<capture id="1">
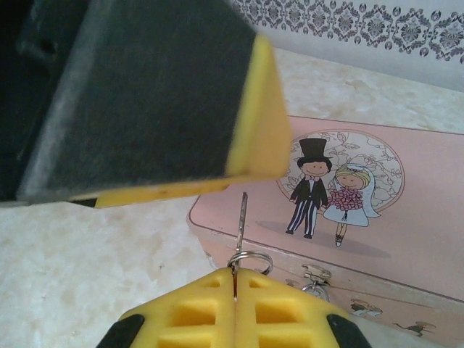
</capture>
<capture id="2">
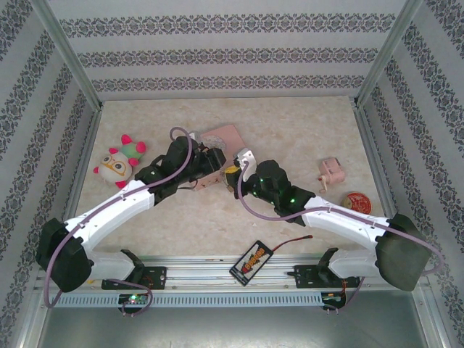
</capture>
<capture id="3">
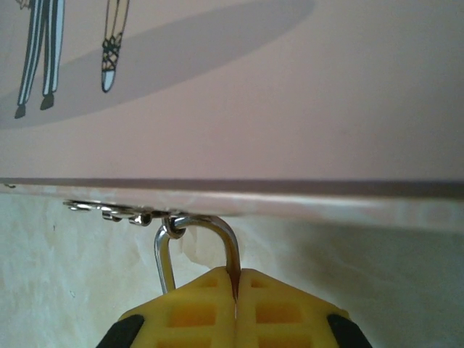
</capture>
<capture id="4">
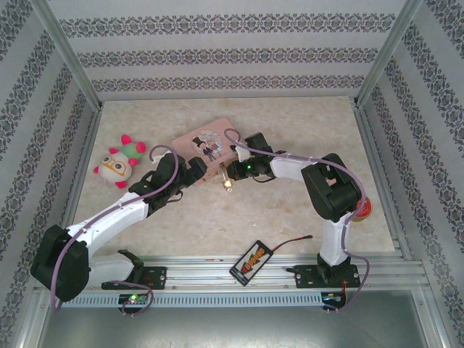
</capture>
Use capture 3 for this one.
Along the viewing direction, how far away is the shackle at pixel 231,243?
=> roughly 9.1 cm
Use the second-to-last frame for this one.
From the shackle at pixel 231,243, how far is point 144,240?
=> roughly 9.2 cm
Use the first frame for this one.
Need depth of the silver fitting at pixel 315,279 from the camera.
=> roughly 22.7 cm
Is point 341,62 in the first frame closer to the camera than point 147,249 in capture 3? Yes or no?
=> no
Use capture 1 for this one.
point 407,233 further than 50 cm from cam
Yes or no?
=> no
